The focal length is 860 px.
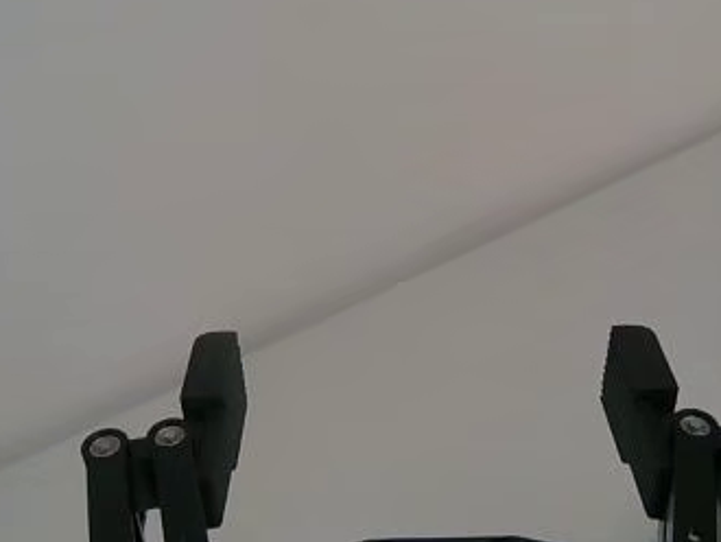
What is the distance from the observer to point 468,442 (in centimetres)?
30.1

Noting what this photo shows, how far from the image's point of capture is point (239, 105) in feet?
1.15

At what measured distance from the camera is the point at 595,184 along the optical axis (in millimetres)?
465

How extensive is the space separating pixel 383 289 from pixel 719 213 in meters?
0.17

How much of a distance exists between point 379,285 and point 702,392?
0.16 metres

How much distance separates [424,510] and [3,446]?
18.2 cm

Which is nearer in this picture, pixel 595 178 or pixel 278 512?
pixel 278 512

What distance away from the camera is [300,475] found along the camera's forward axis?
0.30m

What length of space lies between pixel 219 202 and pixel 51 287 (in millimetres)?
74

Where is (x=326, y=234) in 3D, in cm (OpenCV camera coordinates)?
(-1.5, -1.7, 39.6)

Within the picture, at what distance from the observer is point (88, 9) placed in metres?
0.30

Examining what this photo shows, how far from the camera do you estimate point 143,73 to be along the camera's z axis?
1.059 ft

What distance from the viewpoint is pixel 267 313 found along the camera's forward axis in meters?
0.40

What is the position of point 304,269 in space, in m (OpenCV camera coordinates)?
(-0.025, -0.001, 0.396)

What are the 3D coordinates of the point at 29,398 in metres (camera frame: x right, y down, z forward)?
(-0.134, 0.052, 0.354)

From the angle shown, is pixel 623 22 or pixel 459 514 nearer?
pixel 459 514

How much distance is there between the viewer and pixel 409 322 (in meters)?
0.36

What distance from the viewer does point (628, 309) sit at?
0.35 meters

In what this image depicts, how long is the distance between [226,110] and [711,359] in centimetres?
21.2

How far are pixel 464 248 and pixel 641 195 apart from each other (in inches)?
3.68

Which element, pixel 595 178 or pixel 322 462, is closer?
pixel 322 462
